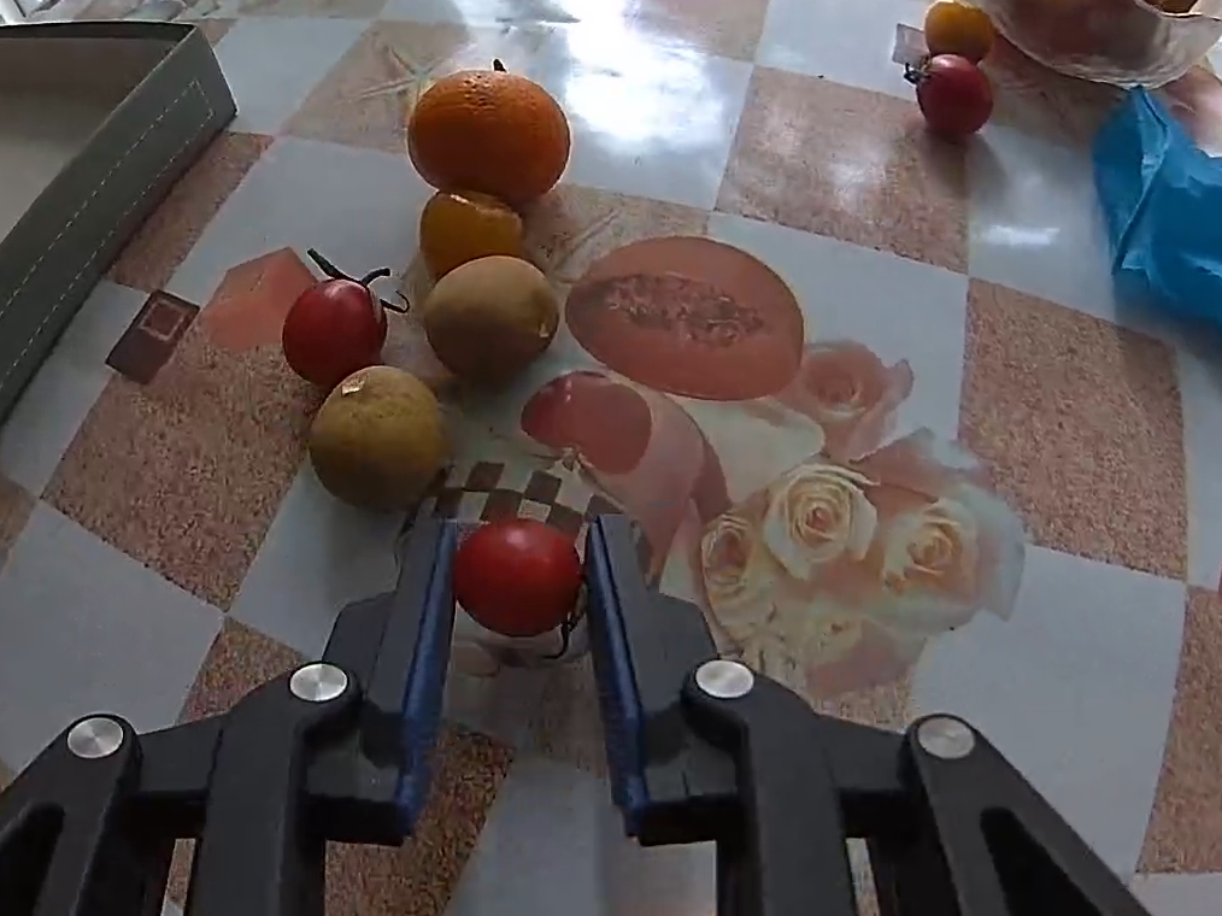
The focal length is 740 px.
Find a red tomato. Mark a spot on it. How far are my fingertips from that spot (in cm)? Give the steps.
Where the fingertips would meet: at (520, 562), depth ≈ 12.9 cm
Red tomato: at (517, 574), depth ≈ 11.4 cm
Ahead = object depth - fingertip depth = 11.4 - 12.9 = -1.5 cm
Right of the fingertips ≈ -0.1 cm
Down from the fingertips ≈ -0.2 cm
Total distance = √(ahead² + right² + down²) = √((-1.5)² + (-0.1)² + (-0.2)²) = 1.5 cm
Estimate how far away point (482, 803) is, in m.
0.11
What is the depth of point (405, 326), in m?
0.17
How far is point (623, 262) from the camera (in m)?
0.17
